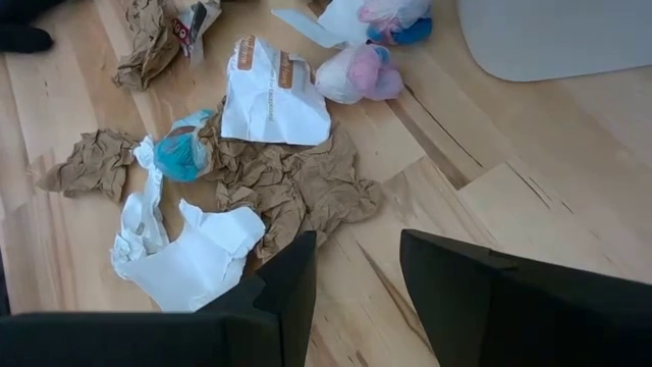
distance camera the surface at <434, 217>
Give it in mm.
Approx. 205 mm
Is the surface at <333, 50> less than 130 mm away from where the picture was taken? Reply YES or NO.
NO
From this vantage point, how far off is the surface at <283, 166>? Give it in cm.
Approx. 23.3 cm
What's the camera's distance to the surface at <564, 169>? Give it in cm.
Approx. 19.1 cm
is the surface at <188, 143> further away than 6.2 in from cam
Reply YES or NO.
YES
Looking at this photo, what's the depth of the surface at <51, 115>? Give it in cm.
Approx. 33.8 cm
